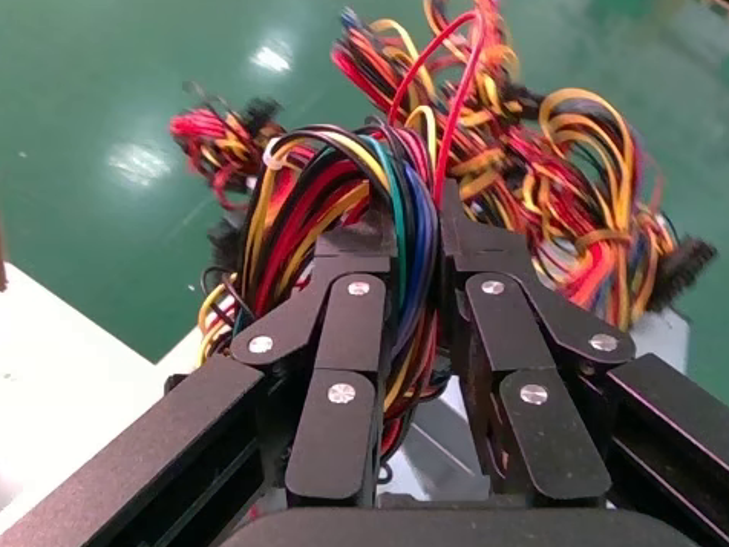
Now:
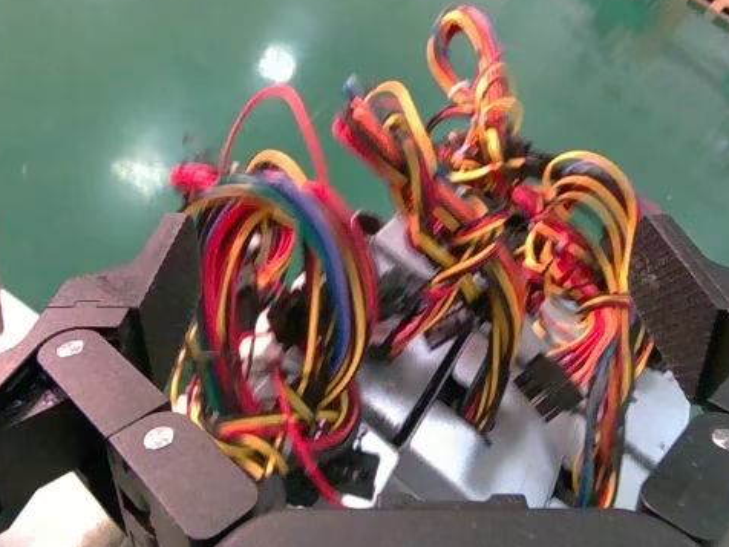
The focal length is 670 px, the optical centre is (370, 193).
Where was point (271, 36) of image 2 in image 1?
[266, 23]
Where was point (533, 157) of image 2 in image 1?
[529, 100]
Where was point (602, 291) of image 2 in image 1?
[600, 228]
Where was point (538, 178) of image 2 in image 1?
[534, 120]
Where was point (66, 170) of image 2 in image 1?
[64, 156]
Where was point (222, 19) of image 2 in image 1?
[218, 6]
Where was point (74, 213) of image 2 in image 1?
[73, 198]
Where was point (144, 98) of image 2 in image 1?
[141, 85]
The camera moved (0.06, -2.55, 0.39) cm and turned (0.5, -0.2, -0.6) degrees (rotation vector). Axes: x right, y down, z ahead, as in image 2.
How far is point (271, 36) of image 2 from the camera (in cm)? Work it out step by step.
Match in image 1: (266, 23)
Lens distortion: small
Without the rotation = (266, 23) rotated by (-0.5, 0.2, 0.6) degrees = (270, 28)
Shift in y = 28 - 36 = -8 px, too small to triangulate
Depth by eye ~ 211.7 cm
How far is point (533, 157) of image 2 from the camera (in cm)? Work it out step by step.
Match in image 1: (529, 100)
Lens distortion: small
Without the rotation = (529, 100) rotated by (-0.5, 0.2, 0.6) degrees = (532, 108)
Shift in y = 108 - 157 = -49 px
Pixels from centre = 108 - 193 = -85 px
Depth = (focal length * move down - pixels from centre * move ahead) / shift = (670 * (-2.55) - (-85) * 0.39) / (-49) = (-1708.5 - (-33.15)) / (-49) = -1675.35 / (-49) = 34.2 cm
